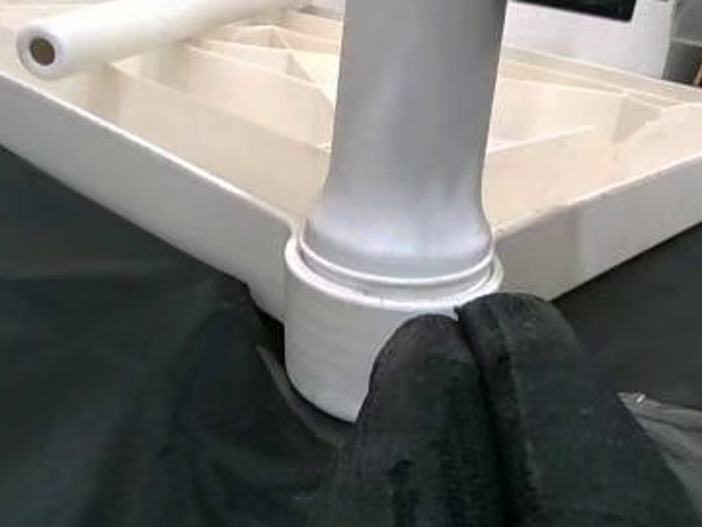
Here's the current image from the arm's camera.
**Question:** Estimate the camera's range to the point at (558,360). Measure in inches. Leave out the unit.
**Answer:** 3.0

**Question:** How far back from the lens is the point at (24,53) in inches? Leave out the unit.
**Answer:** 12.5

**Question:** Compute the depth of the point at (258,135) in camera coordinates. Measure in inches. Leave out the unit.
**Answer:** 11.0

